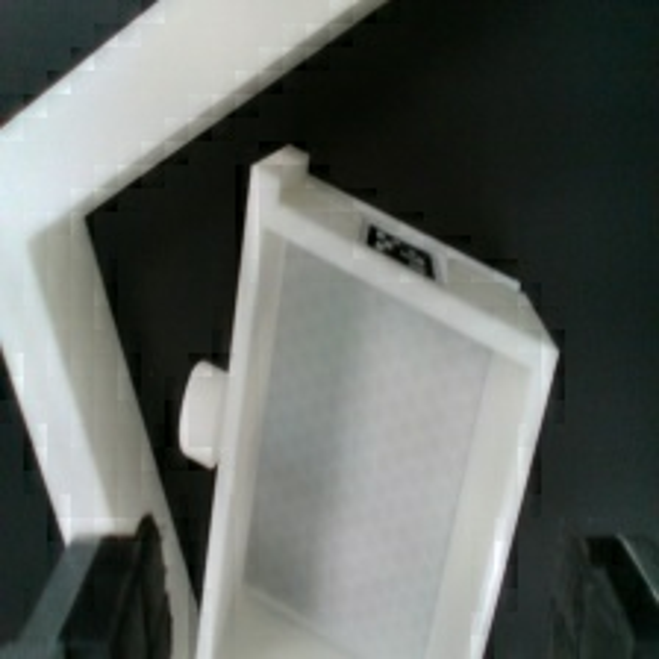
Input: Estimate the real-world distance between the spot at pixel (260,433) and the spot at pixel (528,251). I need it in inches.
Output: 4.0 in.
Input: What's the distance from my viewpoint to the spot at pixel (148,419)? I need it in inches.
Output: 7.4 in.
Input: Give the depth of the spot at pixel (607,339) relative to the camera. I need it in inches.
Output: 6.3 in.
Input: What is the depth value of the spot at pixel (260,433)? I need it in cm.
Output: 17.7 cm.
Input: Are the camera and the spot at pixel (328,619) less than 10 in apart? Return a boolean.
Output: True
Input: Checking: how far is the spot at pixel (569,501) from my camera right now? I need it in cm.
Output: 17.0 cm.
